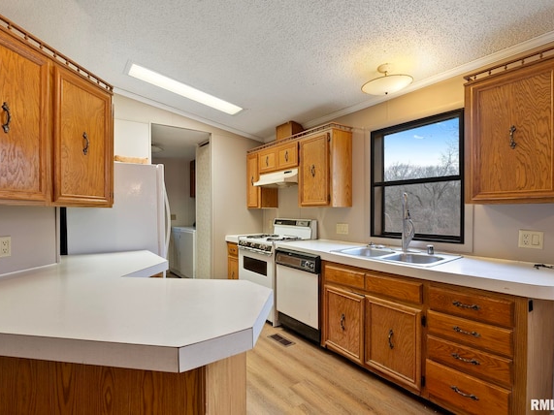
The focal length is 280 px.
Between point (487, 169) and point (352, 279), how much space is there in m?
1.16

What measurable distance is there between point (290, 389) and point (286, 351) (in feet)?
1.77

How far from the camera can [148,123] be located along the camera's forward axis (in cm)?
359

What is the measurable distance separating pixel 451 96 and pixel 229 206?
2946mm

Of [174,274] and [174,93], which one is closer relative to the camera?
[174,93]

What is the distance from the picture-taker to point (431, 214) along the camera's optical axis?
2523 millimetres

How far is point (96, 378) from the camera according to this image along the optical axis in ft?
2.86

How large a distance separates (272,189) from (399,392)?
278 centimetres

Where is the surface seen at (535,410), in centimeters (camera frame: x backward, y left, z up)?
(-153, -134, -106)

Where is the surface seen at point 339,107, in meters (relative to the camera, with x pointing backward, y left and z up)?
(-3.10, -0.67, 1.09)

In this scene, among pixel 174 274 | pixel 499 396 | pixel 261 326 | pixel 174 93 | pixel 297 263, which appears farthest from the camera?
pixel 174 274

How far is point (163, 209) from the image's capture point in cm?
254

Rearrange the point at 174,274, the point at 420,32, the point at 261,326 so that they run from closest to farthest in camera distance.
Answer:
the point at 261,326 → the point at 420,32 → the point at 174,274

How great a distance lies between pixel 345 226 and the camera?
10.3 feet

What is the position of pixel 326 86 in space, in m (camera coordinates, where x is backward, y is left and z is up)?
(-2.70, -0.46, 1.14)

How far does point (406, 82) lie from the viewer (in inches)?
81.7

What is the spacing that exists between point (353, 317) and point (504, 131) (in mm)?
1600

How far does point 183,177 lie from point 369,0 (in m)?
5.03

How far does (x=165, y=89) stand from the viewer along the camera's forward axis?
127 inches

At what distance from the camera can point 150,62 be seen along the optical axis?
2637 millimetres

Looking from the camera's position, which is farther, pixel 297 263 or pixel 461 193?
pixel 297 263

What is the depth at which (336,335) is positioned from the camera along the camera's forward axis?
7.87 ft

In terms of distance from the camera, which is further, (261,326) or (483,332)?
(483,332)
